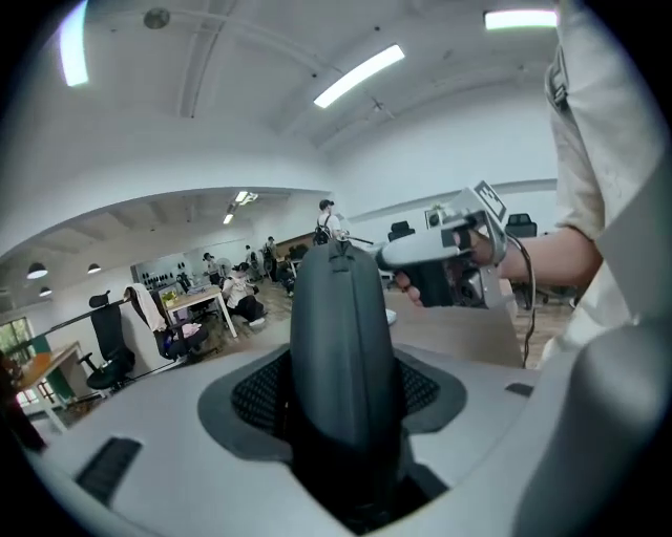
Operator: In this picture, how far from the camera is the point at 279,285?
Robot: 4.79 m
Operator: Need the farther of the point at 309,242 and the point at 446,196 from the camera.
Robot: The point at 309,242
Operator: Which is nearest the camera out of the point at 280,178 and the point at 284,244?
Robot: The point at 280,178
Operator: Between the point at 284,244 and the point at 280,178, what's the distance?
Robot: 3.36 m
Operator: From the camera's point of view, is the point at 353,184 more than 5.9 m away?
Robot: No
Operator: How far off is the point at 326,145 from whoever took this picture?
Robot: 2.93 m
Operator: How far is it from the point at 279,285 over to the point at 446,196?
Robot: 4.77 m
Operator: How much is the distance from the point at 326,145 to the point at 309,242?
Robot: 2.71 m
